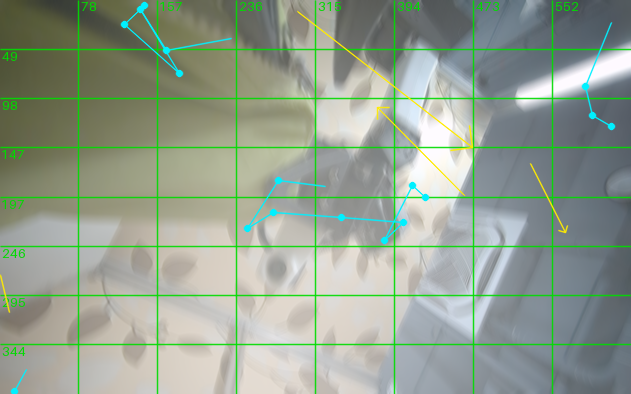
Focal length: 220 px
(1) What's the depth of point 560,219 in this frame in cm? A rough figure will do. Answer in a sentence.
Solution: The camera is 167 cm from point 560,219.
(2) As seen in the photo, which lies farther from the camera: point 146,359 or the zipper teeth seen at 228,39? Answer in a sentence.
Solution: My answer is point 146,359.
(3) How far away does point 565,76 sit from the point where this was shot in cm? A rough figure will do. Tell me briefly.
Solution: Around 59 cm.
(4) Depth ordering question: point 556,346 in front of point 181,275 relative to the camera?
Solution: No
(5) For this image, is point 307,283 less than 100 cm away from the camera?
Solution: Yes
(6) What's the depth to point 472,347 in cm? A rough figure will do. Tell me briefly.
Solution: Looks like 164 cm.
